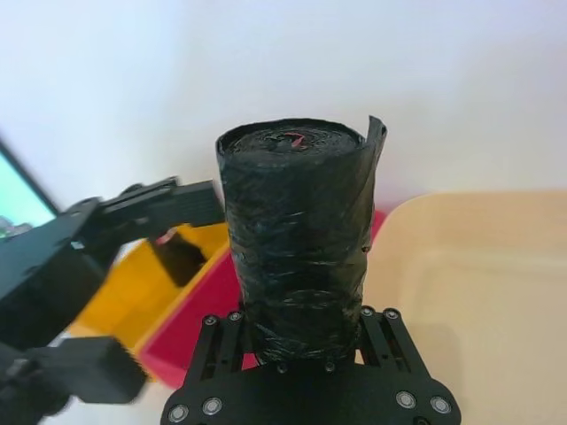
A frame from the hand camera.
**How far away does the surface at 119,176 sit from the point where this was shot?
1: 0.141 metres 2: 0.065 metres 3: 0.308 metres 4: 0.672 metres**
4

**Which of these two is further from the camera: the surface at 432,71, the surface at 68,97?
1: the surface at 432,71 2: the surface at 68,97**
2

**What's the extra depth of the surface at 519,367 beyond the surface at 73,350?
1: 0.147 metres 2: 0.090 metres**
1

**Say the depth of the surface at 148,228.
1: 1.568 metres 2: 0.330 metres 3: 0.151 metres 4: 0.719 metres**
3

**Estimate depth: the surface at 150,181.
1: 0.630 metres 2: 0.972 metres**
1

**Straight-line distance, the surface at 68,97 to the surface at 73,350?
1: 0.583 metres 2: 0.312 metres 3: 1.092 metres 4: 0.166 metres**
1

**Estimate the true distance between the surface at 150,181 and the surface at 148,228.
1: 0.144 metres 2: 0.517 metres 3: 0.273 metres 4: 0.981 metres**
2

